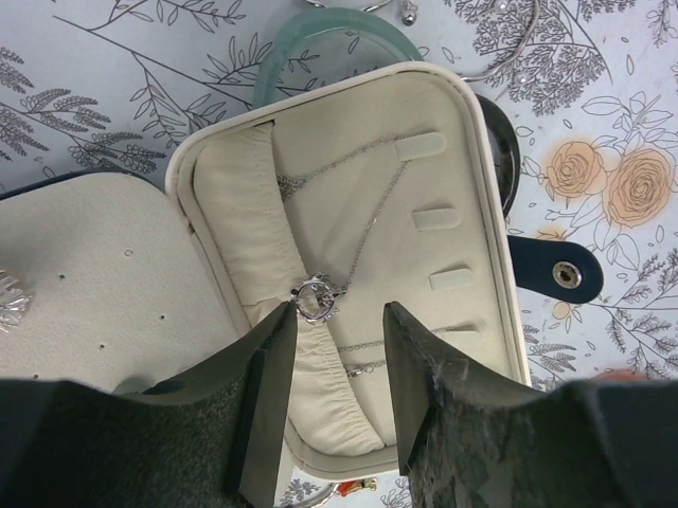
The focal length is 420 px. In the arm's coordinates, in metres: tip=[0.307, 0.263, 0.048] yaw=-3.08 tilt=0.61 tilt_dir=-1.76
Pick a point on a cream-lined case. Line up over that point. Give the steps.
Cream-lined case: at (358, 180)
Where the gripper would land: (334, 295)
Error right in the image: about 0.009 m
Error up in the image: about 0.045 m
Image right, in the arm's axes = (cos(yaw), sin(yaw)) = (cos(-3.08), sin(-3.08)) = (-0.998, -0.062)
Image up, in the arm's axes = (-sin(yaw), cos(yaw)) = (0.062, -0.998)
Move = error right * image right + error up * image up = 0.009 * (-0.998, -0.062) + 0.045 * (0.062, -0.998) = (-0.006, -0.045) m
Target = tip + move = (0.307, 0.263) + (-0.006, -0.045) = (0.301, 0.218) m
Distance to move = sqrt((-0.006)^2 + (-0.045)^2) = 0.045 m
Lined up before the move (within 0.02 m)? 0.045 >= 0.02, so no
